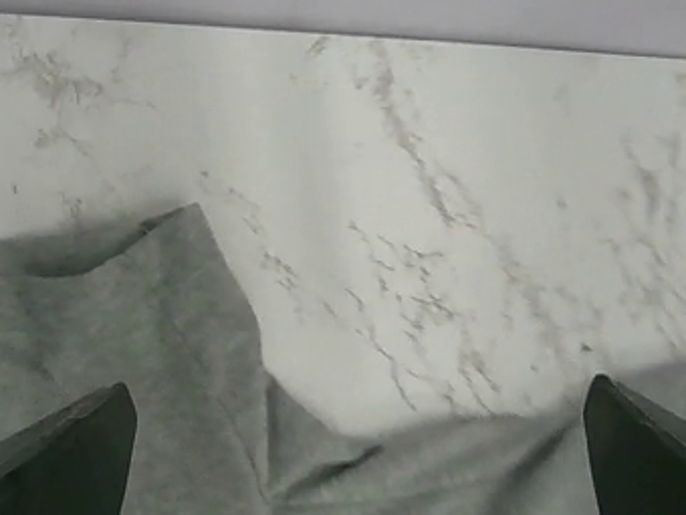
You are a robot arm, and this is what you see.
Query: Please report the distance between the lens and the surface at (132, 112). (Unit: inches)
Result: ~14.1 in
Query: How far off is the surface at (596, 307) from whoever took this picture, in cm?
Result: ~44.4 cm
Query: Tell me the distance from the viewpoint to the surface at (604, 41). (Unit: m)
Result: ~0.467 m
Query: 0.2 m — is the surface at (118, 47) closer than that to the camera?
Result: No
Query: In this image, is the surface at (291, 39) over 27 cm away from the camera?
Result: Yes
